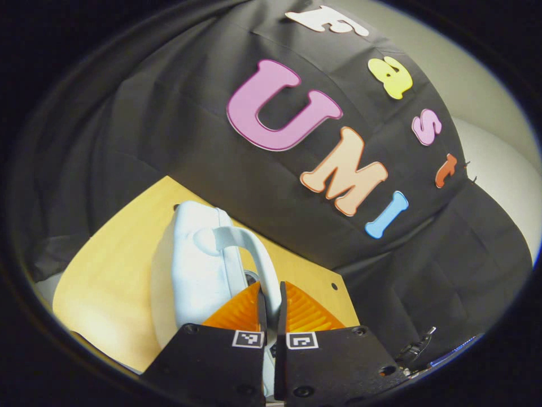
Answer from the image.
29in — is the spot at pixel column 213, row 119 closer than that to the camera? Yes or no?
yes

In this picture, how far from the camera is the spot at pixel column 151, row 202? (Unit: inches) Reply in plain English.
Estimated at 20.0in.

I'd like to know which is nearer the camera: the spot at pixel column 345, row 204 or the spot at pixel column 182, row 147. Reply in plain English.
Closer: the spot at pixel column 182, row 147

